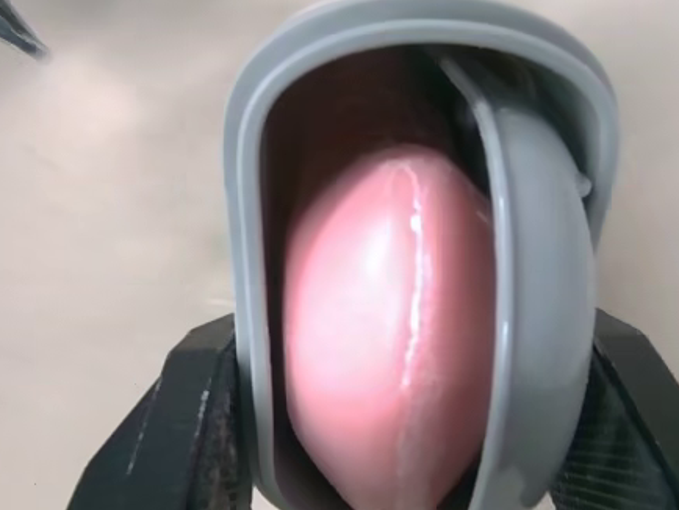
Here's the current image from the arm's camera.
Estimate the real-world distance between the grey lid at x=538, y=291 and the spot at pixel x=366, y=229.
18 mm
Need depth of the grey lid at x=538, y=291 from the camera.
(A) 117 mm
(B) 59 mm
(B)
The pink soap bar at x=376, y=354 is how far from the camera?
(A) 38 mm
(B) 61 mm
(B)
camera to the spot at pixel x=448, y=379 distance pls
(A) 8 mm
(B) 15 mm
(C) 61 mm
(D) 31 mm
(C)
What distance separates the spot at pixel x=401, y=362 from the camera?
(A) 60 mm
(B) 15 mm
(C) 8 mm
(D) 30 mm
(A)
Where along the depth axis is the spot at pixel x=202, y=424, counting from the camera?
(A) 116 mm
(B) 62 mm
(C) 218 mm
(B)
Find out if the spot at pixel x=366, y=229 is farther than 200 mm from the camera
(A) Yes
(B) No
(B)
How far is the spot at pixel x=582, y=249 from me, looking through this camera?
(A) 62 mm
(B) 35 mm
(A)
